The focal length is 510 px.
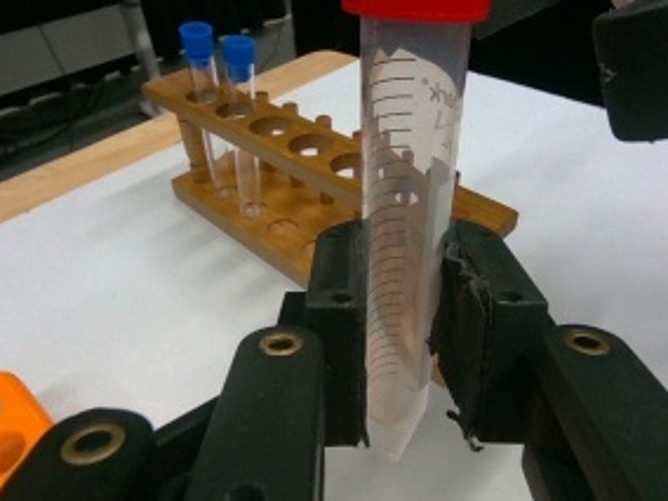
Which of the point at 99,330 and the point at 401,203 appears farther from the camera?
the point at 99,330

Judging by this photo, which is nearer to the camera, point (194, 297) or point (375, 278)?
point (375, 278)

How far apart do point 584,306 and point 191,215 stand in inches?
10.09

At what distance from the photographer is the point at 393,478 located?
21.1 cm

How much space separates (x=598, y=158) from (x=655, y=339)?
178 mm

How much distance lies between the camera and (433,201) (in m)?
0.07

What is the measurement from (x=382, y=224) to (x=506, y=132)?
377 mm

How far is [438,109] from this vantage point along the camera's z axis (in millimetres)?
67

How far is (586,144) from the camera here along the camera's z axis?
399mm

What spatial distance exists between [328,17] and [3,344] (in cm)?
133.1

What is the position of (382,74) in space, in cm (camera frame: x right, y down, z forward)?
(0.7, -2.4, 6.8)

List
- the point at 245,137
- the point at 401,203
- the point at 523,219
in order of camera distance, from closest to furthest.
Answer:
1. the point at 401,203
2. the point at 245,137
3. the point at 523,219

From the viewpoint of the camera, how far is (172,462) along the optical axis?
68 millimetres

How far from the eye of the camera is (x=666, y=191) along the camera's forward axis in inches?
13.63

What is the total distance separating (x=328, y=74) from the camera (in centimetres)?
56.9

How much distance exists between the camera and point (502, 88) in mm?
483

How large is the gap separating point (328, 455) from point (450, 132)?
18.5cm

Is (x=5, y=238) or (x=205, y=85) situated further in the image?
(x=5, y=238)

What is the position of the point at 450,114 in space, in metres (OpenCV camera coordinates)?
(0.016, -0.018, 0.068)

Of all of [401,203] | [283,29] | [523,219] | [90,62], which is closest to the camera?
[401,203]

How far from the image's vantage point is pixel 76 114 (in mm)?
1934

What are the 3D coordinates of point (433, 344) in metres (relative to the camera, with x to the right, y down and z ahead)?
(0.019, 0.018, 0.096)

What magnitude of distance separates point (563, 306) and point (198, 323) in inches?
7.88
